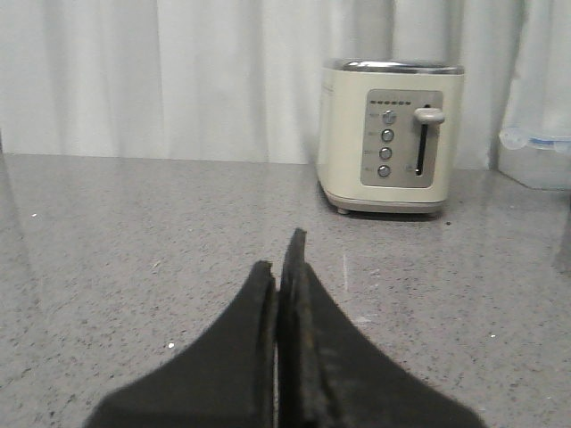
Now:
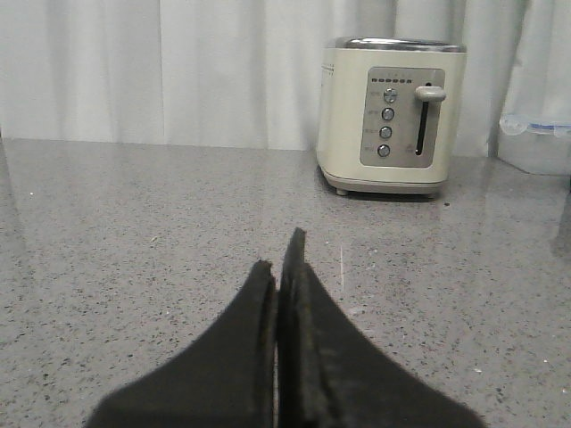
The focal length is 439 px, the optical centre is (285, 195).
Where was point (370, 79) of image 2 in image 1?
[369, 101]
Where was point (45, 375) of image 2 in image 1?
[52, 418]
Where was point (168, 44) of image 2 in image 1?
[168, 60]
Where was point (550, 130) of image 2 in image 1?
[551, 145]
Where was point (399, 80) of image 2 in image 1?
[397, 102]
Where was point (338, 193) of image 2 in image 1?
[339, 211]
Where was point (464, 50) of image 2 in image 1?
[462, 71]
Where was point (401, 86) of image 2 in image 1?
[399, 108]
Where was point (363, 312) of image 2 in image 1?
hidden
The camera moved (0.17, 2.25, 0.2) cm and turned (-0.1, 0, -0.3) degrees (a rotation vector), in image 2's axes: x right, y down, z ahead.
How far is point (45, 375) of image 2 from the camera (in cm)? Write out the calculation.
Match in image 1: (52, 418)
Lens distortion: small
With the camera's turn undone = (52, 418) rotated by (0.1, 0, 0.3) degrees = (51, 416)
Parallax in y = 416 - 375 = 41 px
Pixels from centre = 416 - 195 = 221 px
Depth = (focal length * move down - pixels from centre * move ahead) / parallax = (439 * 2.25 - 221 * 0.2) / 41 = (987.75 - 44.2) / 41 = 943.55 / 41 = 23.0 cm
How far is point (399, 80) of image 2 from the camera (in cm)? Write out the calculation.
Match in image 1: (397, 102)
Lens distortion: small
With the camera's turn undone = (397, 102) rotated by (0.1, 0, 0.3) degrees = (398, 102)
Parallax in y = 102 - 80 = 22 px
Pixels from centre = 102 - 195 = -93 px
Depth = (focal length * move down - pixels from centre * move ahead) / parallax = (439 * 2.25 - (-93) * 0.2) / 22 = (987.75 - (-18.6)) / 22 = 1006.35 / 22 = 45.7 cm
